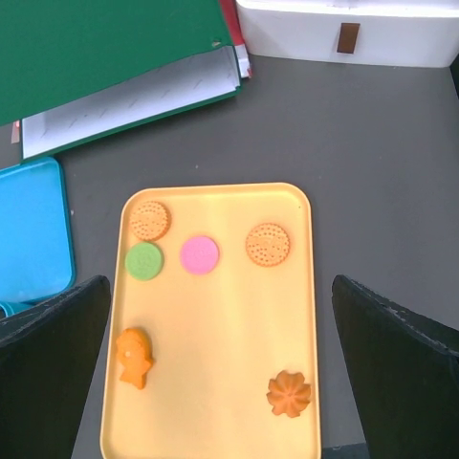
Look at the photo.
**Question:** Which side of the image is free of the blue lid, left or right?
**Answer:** right

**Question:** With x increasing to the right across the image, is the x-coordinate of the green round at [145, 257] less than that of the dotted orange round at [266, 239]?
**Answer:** yes

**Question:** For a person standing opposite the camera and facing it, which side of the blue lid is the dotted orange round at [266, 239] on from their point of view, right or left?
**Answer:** left

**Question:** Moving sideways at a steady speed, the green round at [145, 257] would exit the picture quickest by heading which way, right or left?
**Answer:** left

